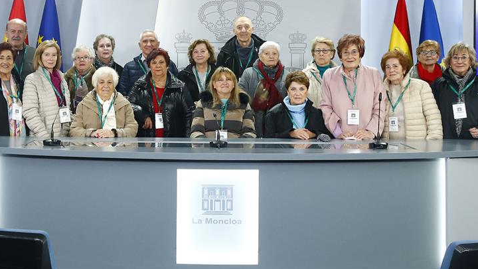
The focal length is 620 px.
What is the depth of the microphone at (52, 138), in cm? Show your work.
Edges: (54, 120), (54, 146)
Real span across the view ≈ 16.3 cm
Span in the image = 146 - 120 = 26 px
Depth = focal length × real span / span in the image = 620 × 16.3 / 26 = 388.7 cm
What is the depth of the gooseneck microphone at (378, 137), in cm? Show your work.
Edges: (380, 92), (386, 148)
Real span across the view ≈ 34.6 cm
Span in the image = √((386 - 380)² + (148 - 92)²) = 56 px
Depth = focal length × real span / span in the image = 620 × 34.6 / 56 = 383.1 cm
